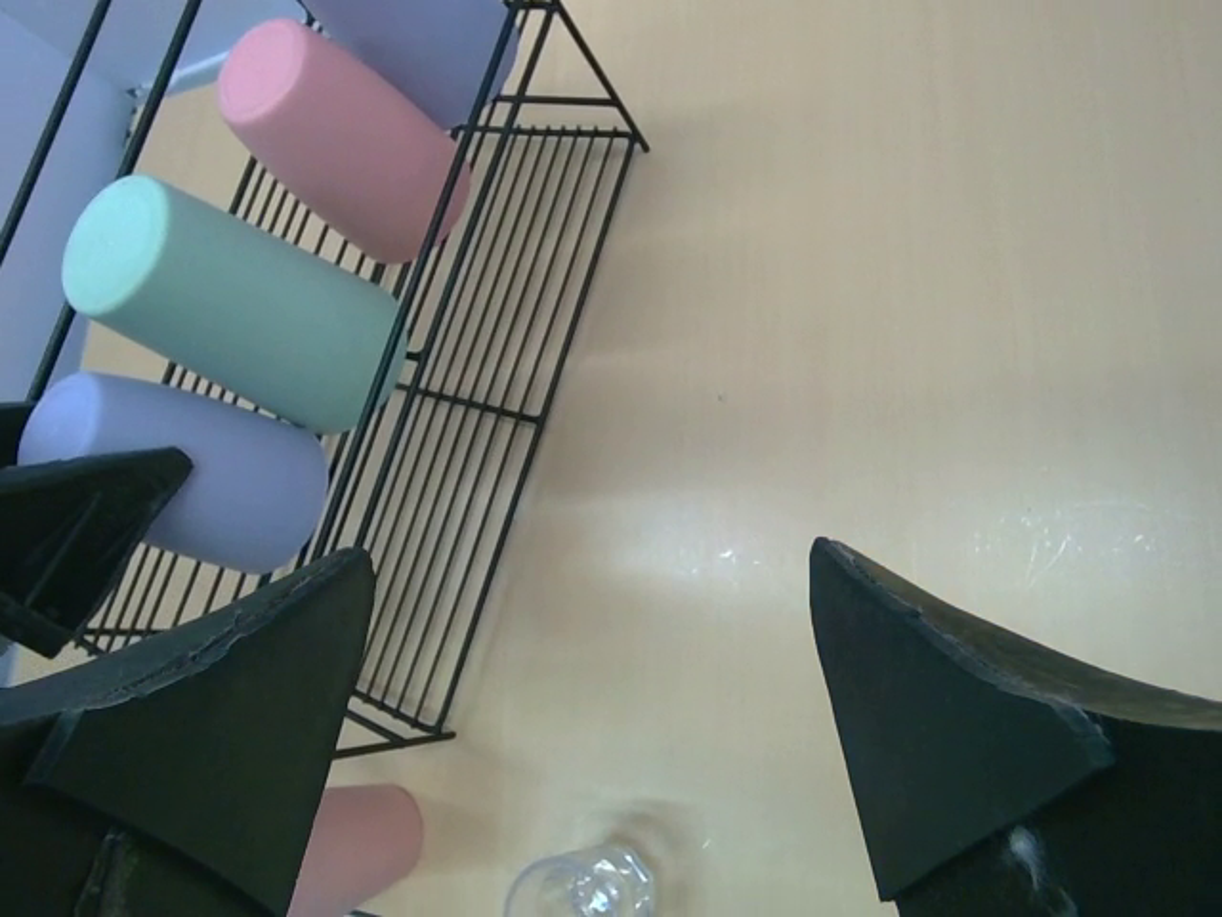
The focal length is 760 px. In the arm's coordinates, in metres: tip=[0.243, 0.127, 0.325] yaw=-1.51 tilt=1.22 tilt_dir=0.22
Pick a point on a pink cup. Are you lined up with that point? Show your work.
Pink cup: at (335, 134)
Spot straight below the gripper: (826, 654)
Gap right in the picture ~ -0.152 m
Gap up in the picture ~ 0.211 m
Picture right, in the arm's axes = (cos(yaw), sin(yaw)) = (cos(-1.51), sin(-1.51)) = (0.061, -0.998)
Picture up, in the arm's axes = (-sin(yaw), cos(yaw)) = (0.998, 0.061)
Move = gap right * picture right + gap up * picture up = -0.152 * (0.061, -0.998) + 0.211 * (0.998, 0.061) = (0.201, 0.165) m
Target = tip + move = (0.243, 0.127) + (0.201, 0.165) = (0.444, 0.292) m
Length of the move = sqrt(0.201**2 + 0.165**2) = 0.260 m
Lined up (within 0.02 m)? 0.260 >= 0.02, so no
